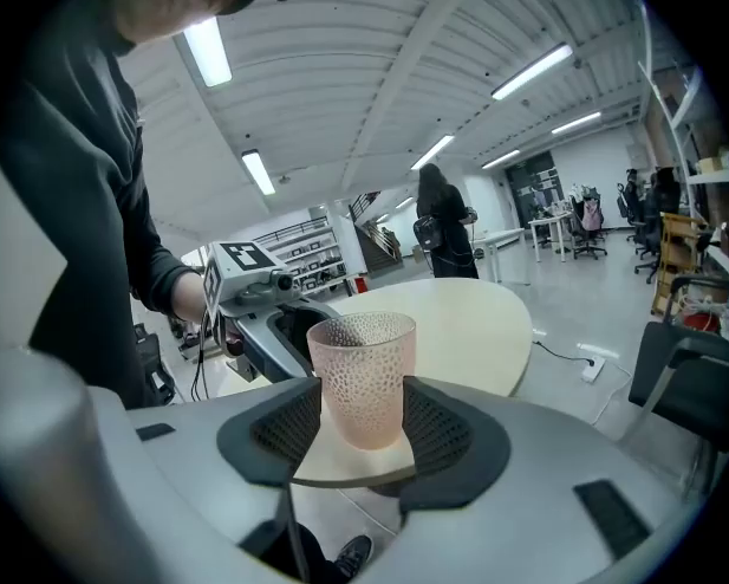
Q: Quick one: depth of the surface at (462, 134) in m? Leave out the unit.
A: 2.66
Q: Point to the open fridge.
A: Not visible.
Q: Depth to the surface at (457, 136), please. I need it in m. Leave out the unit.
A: 2.83
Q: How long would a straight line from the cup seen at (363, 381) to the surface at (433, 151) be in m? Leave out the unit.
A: 3.98
